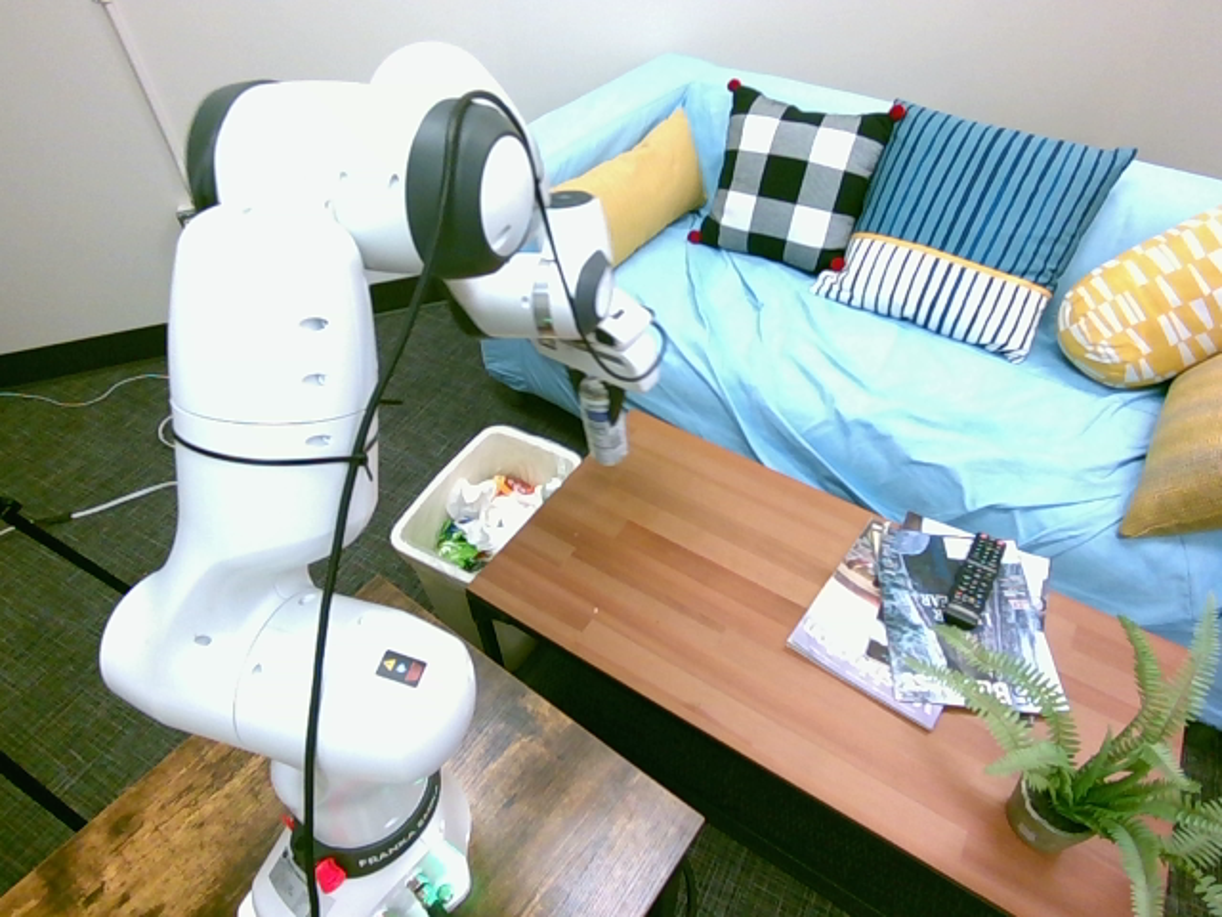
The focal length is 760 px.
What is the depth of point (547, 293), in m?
0.82
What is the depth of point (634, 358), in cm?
95.2
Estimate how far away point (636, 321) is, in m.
0.95
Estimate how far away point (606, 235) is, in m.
0.89
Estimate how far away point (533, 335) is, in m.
0.86
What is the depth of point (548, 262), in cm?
83.2
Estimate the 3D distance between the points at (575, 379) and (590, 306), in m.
0.27
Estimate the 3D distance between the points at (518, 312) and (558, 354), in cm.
22.6
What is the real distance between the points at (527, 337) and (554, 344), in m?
0.18
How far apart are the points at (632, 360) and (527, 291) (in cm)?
18.1
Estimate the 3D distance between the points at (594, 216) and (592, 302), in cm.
11.0
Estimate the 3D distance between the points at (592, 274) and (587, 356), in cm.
20.4
